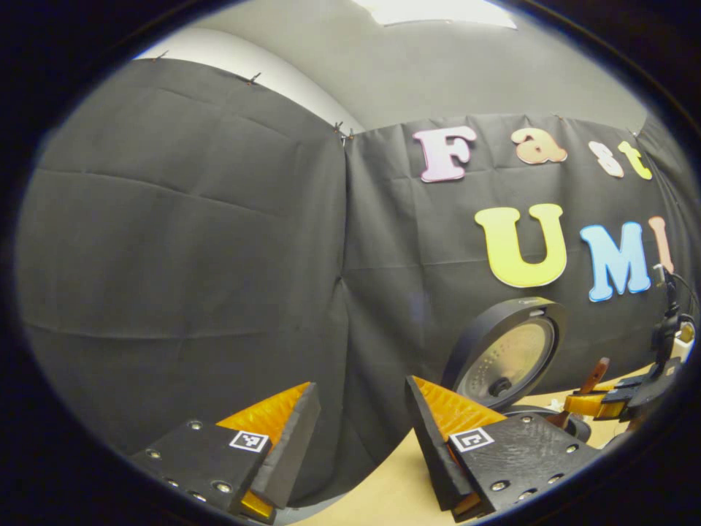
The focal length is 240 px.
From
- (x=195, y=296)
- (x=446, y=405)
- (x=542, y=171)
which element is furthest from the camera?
(x=542, y=171)

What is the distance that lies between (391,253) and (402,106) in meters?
2.420

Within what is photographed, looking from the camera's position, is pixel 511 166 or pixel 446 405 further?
pixel 511 166

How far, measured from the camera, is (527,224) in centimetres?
65.3

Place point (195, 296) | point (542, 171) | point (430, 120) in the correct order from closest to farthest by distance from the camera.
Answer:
point (195, 296)
point (542, 171)
point (430, 120)

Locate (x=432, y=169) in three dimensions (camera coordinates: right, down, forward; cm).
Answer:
(34.6, -45.3, 87.7)

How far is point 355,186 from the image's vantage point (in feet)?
3.340

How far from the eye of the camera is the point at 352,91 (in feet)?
6.343

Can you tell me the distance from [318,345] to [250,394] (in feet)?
1.033

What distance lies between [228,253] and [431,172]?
33.22 inches

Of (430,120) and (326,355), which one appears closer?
(326,355)

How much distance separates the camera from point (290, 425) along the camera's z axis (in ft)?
0.295

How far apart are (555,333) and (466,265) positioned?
494mm

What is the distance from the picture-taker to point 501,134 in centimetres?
75.2

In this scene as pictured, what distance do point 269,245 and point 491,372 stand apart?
0.681 m

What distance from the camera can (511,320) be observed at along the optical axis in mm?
250

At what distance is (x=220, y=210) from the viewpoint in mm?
566

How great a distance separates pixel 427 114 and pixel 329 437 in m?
3.329

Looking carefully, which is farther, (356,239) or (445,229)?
(356,239)

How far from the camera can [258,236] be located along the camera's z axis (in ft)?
2.177

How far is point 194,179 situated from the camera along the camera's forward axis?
494 mm

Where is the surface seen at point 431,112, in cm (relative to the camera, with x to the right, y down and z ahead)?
(94.0, -205.0, 209.9)

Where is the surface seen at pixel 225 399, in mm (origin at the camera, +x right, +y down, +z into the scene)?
(-335, 405, 450)
